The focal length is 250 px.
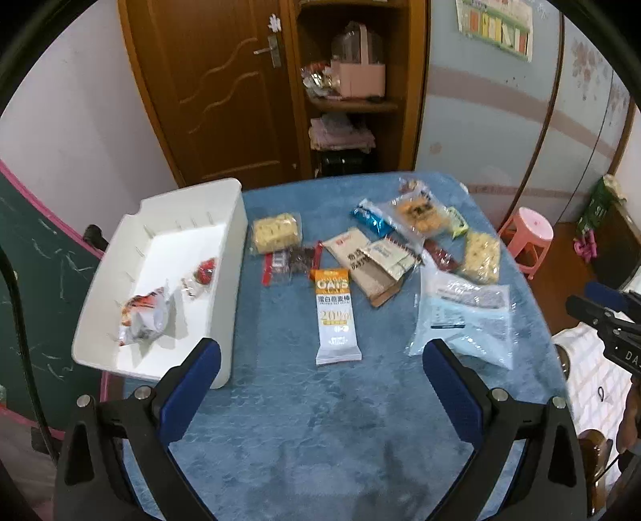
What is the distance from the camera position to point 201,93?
978 mm

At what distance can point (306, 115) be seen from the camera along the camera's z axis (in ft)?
3.90

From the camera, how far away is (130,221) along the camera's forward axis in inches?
14.58

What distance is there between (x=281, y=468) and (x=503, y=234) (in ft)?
4.85

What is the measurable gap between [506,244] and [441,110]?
0.87m

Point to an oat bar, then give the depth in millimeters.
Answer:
[335, 317], 289 millimeters

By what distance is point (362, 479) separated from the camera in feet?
0.63

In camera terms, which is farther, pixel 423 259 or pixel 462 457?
pixel 423 259

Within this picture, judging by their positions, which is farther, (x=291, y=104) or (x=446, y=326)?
(x=291, y=104)

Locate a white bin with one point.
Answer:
(224,225)

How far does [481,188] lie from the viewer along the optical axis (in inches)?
37.94

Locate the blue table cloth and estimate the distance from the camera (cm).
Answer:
[321, 421], 23.6 cm

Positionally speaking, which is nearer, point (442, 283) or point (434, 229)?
point (442, 283)

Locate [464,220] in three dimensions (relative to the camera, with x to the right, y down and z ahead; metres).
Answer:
(0.276, -0.095, 0.398)

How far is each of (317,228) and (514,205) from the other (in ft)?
4.32

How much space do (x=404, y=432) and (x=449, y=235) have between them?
0.31m

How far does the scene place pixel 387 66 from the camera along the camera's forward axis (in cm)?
64.5

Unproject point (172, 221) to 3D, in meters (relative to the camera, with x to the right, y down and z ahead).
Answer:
(-0.286, -0.098, 0.415)

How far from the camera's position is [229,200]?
1.299 feet

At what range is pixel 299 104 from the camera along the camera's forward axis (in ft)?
3.71
